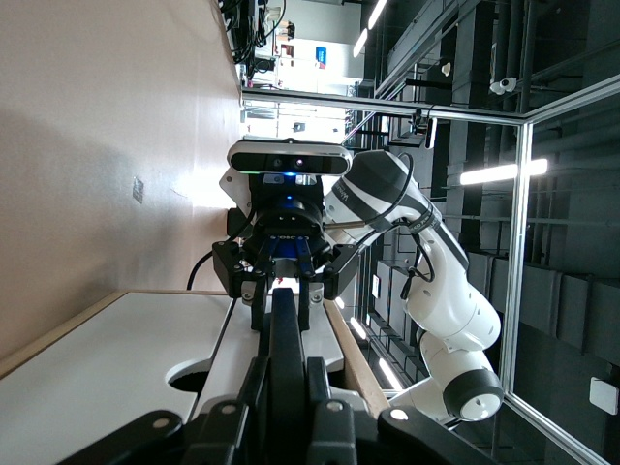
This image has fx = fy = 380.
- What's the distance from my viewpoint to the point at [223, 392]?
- Somewhere near 20cm.
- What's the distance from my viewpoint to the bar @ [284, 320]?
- Somewhere near 18cm.
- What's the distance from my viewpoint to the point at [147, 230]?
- Somewhere near 44cm.
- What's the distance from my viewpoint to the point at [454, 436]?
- Somewhere near 10cm.
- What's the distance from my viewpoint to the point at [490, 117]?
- Somewhere near 149cm.
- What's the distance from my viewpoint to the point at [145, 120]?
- Somewhere near 42cm.
